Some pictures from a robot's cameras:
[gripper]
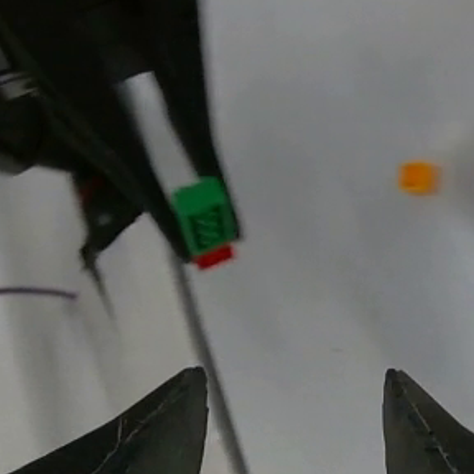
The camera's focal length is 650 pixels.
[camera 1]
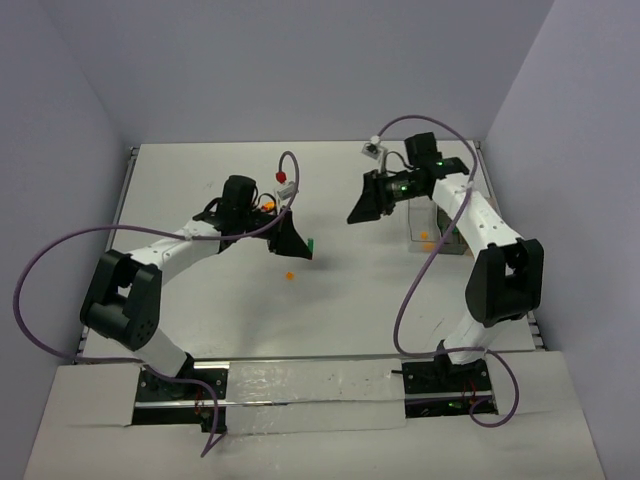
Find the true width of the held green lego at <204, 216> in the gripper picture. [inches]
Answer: The estimated width of the held green lego at <204, 216> in the gripper picture is 0.7 inches.
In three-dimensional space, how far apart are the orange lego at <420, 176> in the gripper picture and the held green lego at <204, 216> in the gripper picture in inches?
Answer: Measured point to point, the orange lego at <420, 176> in the gripper picture and the held green lego at <204, 216> in the gripper picture are 7.0 inches apart.
